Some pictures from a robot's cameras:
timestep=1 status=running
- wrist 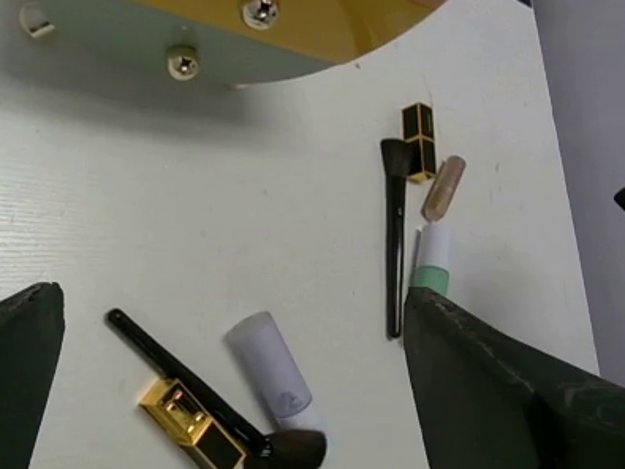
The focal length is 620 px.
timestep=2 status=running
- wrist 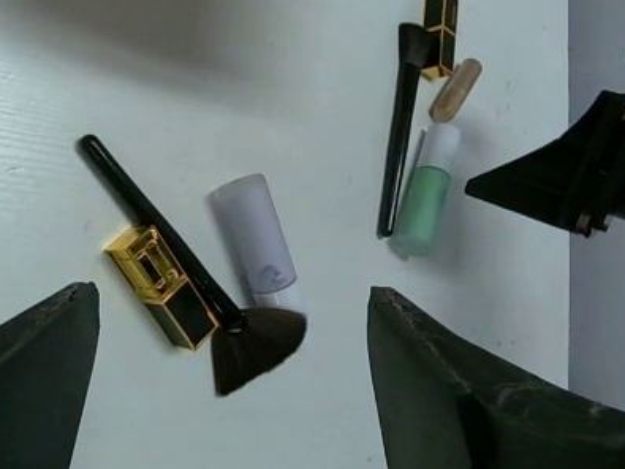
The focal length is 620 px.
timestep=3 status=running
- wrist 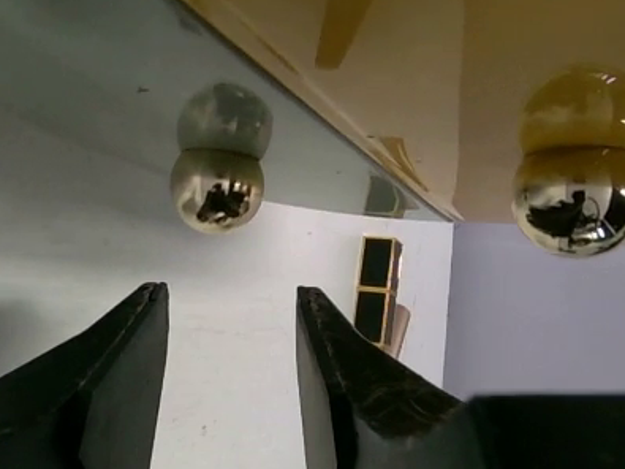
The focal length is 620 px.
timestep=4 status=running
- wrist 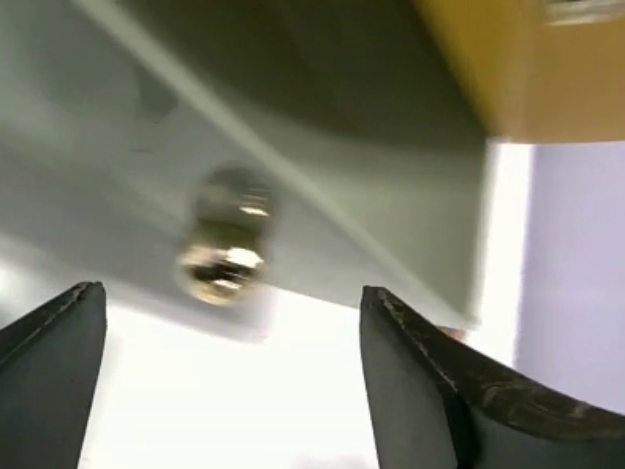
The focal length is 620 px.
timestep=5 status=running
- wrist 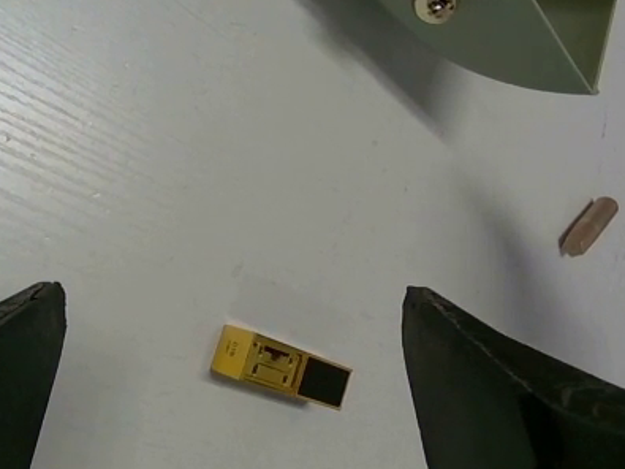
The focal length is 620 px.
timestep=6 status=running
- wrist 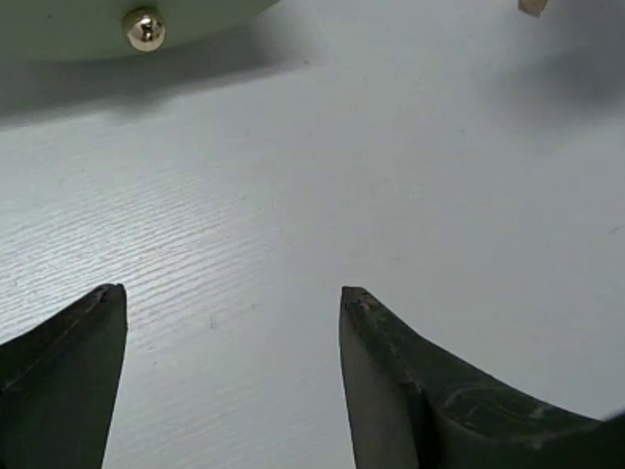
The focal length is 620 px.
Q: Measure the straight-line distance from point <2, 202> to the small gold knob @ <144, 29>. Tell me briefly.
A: 0.121 metres or so.
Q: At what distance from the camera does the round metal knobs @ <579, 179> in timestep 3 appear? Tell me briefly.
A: Approximately 0.113 metres.
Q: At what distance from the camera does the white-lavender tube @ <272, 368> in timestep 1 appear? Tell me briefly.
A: 0.433 metres from the camera.
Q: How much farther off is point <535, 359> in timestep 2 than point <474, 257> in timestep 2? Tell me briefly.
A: Just about 0.095 metres.
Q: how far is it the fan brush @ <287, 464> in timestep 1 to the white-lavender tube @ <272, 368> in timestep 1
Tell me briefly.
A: About 0.069 metres apart.
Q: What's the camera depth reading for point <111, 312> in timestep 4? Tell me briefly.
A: Close to 0.200 metres.
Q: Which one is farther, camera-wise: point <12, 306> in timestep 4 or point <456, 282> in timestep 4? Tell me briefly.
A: Point <456, 282> in timestep 4, by depth.
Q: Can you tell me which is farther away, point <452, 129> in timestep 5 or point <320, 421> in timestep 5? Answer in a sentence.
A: The more distant is point <452, 129> in timestep 5.
